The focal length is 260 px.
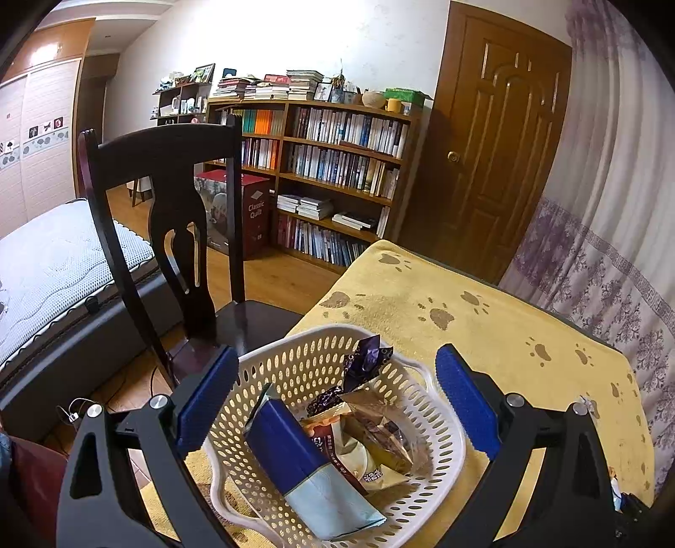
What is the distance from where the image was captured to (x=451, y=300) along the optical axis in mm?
409

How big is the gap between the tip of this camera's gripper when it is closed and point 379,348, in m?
0.083

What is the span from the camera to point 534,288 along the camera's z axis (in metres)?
1.129

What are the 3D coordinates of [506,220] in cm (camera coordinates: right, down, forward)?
(111.0, -36.1, 138.7)

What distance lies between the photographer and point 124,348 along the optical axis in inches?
31.54

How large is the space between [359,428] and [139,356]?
1.198 meters

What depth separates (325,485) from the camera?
0.120 m

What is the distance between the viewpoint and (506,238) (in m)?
1.433

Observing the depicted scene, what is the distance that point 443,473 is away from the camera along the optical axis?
0.139 m

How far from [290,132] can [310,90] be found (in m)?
0.326

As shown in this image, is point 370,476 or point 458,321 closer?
point 370,476

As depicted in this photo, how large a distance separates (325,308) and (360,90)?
149.3 cm

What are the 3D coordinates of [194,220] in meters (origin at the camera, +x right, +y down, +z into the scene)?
(-0.323, -0.129, 0.528)

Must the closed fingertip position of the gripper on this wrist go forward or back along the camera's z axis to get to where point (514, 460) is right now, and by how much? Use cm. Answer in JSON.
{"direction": "back", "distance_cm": 9.0}

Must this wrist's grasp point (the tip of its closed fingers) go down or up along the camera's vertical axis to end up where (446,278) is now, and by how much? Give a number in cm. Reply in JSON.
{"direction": "up", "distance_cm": 2.9}

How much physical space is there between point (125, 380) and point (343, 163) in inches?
65.94

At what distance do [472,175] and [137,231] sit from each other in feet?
8.988

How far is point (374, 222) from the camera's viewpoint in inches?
66.01

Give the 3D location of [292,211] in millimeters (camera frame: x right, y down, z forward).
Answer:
(-294, -443, 1743)

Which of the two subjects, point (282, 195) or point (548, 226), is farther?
point (282, 195)

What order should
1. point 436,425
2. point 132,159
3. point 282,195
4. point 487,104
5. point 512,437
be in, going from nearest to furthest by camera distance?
point 512,437
point 436,425
point 132,159
point 487,104
point 282,195

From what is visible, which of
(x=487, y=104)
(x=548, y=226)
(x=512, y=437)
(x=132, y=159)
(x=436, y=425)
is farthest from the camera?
(x=487, y=104)

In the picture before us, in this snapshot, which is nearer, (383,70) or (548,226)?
(548,226)

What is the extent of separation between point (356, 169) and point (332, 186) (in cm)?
18.5

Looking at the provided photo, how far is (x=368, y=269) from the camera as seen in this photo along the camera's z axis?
432 millimetres

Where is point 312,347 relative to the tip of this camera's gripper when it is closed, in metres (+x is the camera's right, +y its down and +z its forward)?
(-0.018, 0.024, 0.078)

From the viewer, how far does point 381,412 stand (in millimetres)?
167
